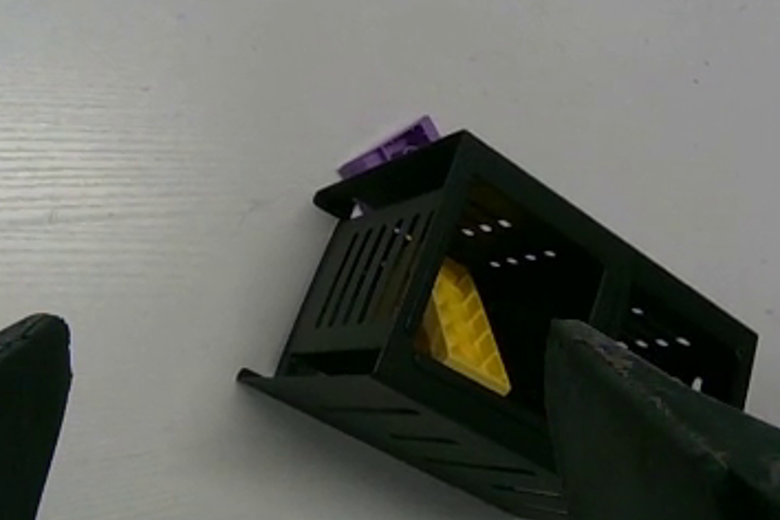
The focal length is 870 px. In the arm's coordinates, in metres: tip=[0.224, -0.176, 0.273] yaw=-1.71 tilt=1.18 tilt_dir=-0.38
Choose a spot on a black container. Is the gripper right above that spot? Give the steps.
Black container: pixel (543, 265)
Where the gripper would land: (9, 396)
Error right in the image ≈ 0.201 m
Error up in the image ≈ 0.059 m
Image right, in the arm's axes = (cos(yaw), sin(yaw)) = (cos(-1.71), sin(-1.71)) = (-0.139, -0.990)
Image up, in the arm's axes = (-sin(yaw), cos(yaw)) = (0.990, -0.139)
Move = error right × image right + error up × image up = 0.201 × (-0.139, -0.990) + 0.059 × (0.990, -0.139) = (0.030, -0.207) m
Goal = tip + move = (0.224, -0.176) + (0.030, -0.207) = (0.254, -0.383) m
Distance to move = √(0.030² + (-0.207)²) = 0.209 m
Lined up (within 0.02 m)? 0.209 ≥ 0.02, so no
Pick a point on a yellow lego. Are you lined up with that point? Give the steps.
Yellow lego: pixel (455, 329)
Where the gripper would land: (9, 396)
Error right in the image ≈ 0.159 m
Error up in the image ≈ 0.029 m
Image right, in the arm's axes = (cos(yaw), sin(yaw)) = (cos(-1.71), sin(-1.71)) = (-0.139, -0.990)
Image up, in the arm's axes = (-sin(yaw), cos(yaw)) = (0.990, -0.139)
Move = error right × image right + error up × image up = 0.159 × (-0.139, -0.990) + 0.029 × (0.990, -0.139) = (0.007, -0.161) m
Goal = tip + move = (0.224, -0.176) + (0.007, -0.161) = (0.231, -0.337) m
Distance to move = √(0.007² + (-0.161)²) = 0.161 m
Lined up (within 0.02 m)? 0.161 ≥ 0.02, so no
